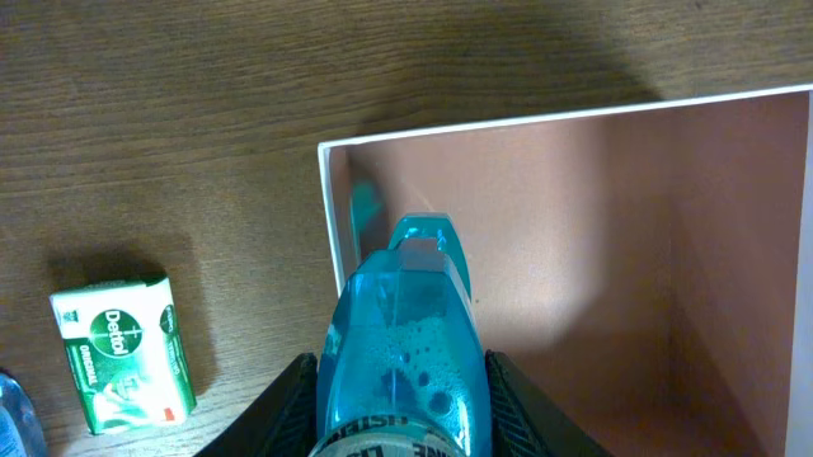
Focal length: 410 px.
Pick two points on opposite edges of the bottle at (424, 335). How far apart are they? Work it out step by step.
Actual size ≈ 3.0 cm
Endpoints: (327, 335), (477, 335)
Apparent size = 477 - 327 = 150 px
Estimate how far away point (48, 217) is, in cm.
24.0
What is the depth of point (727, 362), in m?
0.219
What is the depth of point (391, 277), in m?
0.088
